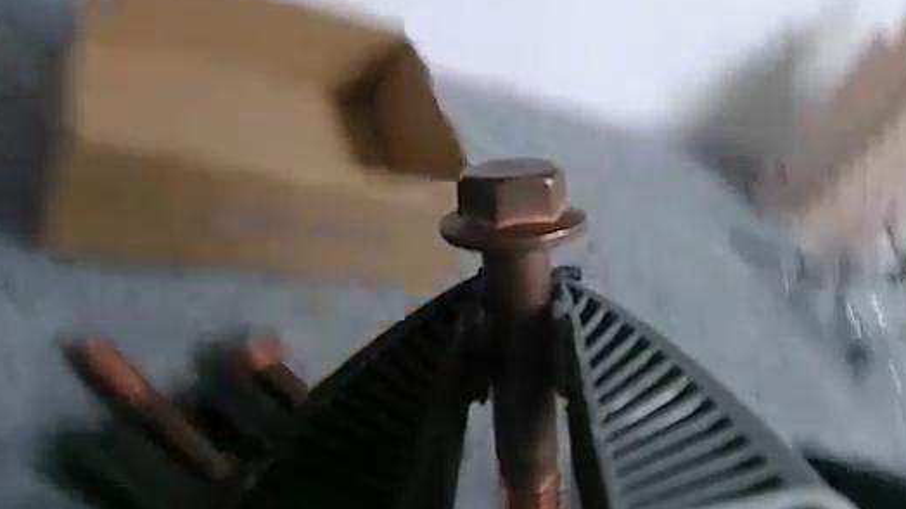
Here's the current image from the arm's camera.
Prompt: How far away does the box located at column 249, row 128 sit from the point where this was shot? Round it. Answer in a sentence.
Response: The box located at column 249, row 128 appears at a camera distance of 37 cm.

Prompt: What does the box located at column 249, row 128 measure across? Round it. Answer in a sentence.
Response: The box located at column 249, row 128 measures 15 cm across.

Prompt: Find the distance between the copper bolt located at column 95, row 355 and the camera. Round it. Answer in a sentence.
Response: Seen from the camera, the copper bolt located at column 95, row 355 lies at a depth of 23 cm.

